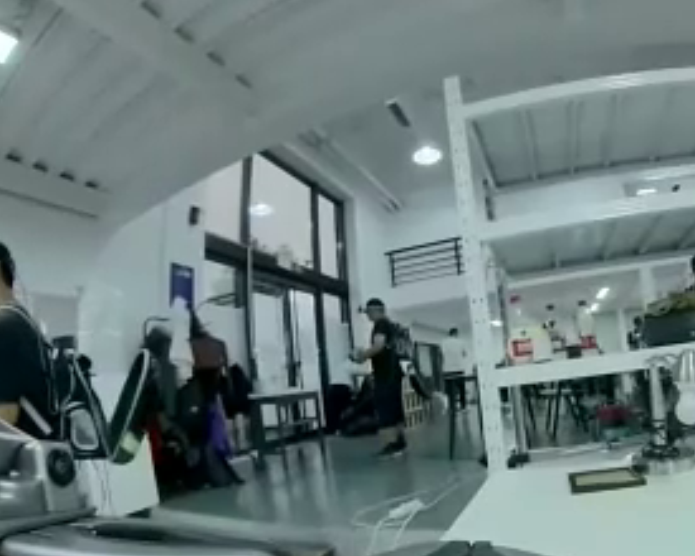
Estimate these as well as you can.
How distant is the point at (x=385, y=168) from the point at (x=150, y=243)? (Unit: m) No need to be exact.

About 3.76 metres, straight-line.

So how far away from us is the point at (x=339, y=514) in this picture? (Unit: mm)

Somewhere near 2012 millimetres.

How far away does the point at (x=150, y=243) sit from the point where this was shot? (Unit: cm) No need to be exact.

About 374 centimetres.

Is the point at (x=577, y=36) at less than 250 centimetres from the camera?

Yes.

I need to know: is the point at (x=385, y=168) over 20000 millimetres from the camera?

No.

